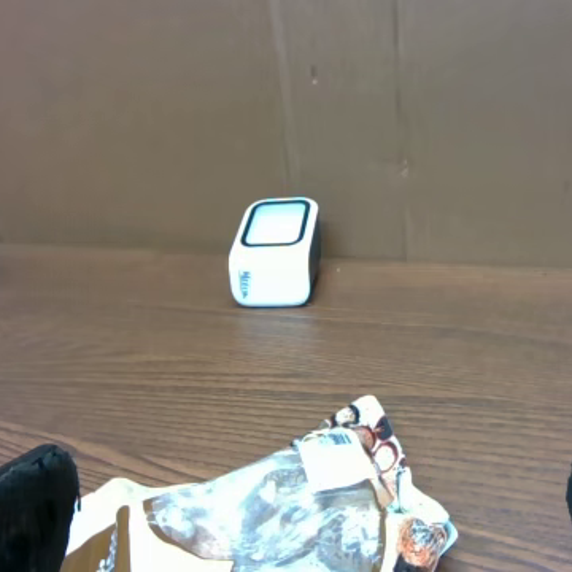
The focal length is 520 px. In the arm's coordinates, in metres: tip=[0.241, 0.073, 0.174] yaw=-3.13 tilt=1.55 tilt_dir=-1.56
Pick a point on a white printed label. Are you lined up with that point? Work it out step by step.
White printed label: at (336, 459)
Spot straight below the gripper: below the image
Gap right in the image ≈ -0.010 m
Gap up in the image ≈ 0.162 m
Image right, in the arm's axes = (cos(yaw), sin(yaw)) = (cos(-3.13), sin(-3.13)) = (-1.000, -0.012)
Image up, in the arm's axes = (-sin(yaw), cos(yaw)) = (0.012, -1.000)
Move = gap right * image right + gap up * image up = -0.010 * (-1.000, -0.012) + 0.162 * (0.012, -1.000) = (0.012, -0.162) m
Target = tip + move = (0.241, 0.073) + (0.012, -0.162) = (0.253, -0.089) m
Distance to move = sqrt(0.012^2 + (-0.162)^2) = 0.162 m
Lined up (within 0.02 m)? 0.162 >= 0.02, so no
